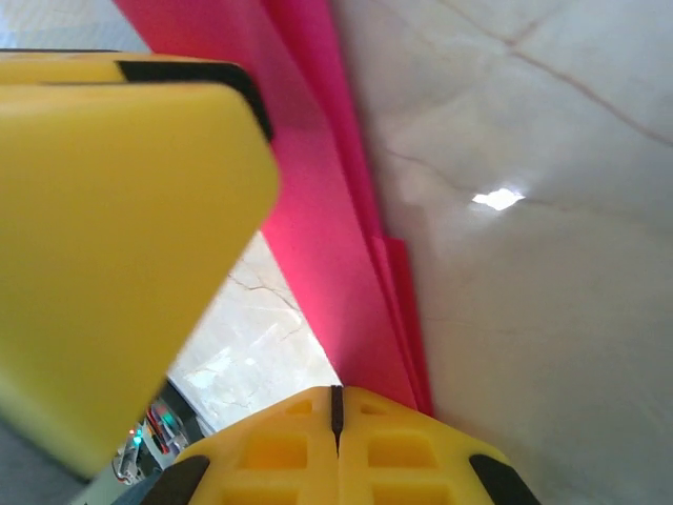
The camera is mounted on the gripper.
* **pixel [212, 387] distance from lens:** 20.6 cm
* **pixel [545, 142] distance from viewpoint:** 4.4 cm
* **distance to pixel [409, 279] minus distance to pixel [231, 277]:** -5.5 cm
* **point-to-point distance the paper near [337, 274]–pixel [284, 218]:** 1.5 cm
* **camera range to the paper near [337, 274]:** 7.5 cm
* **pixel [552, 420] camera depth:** 6.1 cm
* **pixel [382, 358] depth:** 7.7 cm
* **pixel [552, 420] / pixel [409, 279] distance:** 3.0 cm
